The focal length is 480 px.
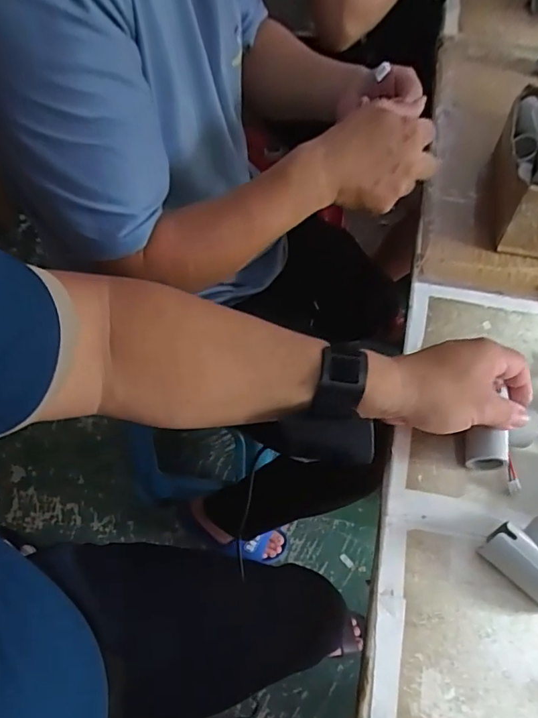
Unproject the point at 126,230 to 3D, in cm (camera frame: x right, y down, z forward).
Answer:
(-14.7, -11.4, 53.0)

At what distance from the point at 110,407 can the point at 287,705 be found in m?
0.874

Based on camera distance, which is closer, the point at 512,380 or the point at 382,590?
the point at 382,590

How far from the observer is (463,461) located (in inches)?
17.32

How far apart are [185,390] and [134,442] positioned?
997mm

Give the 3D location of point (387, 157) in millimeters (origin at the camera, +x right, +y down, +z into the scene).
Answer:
(111, -175, 549)

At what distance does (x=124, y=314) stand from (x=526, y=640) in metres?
0.392

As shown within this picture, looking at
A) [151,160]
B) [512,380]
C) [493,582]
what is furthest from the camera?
[151,160]

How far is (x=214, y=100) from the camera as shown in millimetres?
612

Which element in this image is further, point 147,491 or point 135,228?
point 147,491

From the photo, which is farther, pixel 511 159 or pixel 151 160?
pixel 511 159

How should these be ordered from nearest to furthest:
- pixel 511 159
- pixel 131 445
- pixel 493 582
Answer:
pixel 493 582 → pixel 511 159 → pixel 131 445

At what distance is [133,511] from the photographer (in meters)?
1.088

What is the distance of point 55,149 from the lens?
474mm

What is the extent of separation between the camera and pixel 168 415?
1.224 feet

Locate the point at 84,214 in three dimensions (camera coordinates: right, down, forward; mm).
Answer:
(-183, -125, 513)

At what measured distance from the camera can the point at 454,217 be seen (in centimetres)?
68.2

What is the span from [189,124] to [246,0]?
0.250 meters

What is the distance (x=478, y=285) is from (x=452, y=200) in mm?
146

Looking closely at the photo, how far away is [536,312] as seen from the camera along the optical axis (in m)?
0.569

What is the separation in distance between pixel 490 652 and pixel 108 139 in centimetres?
53.5

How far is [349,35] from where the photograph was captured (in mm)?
1016

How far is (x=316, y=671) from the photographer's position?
90.4cm
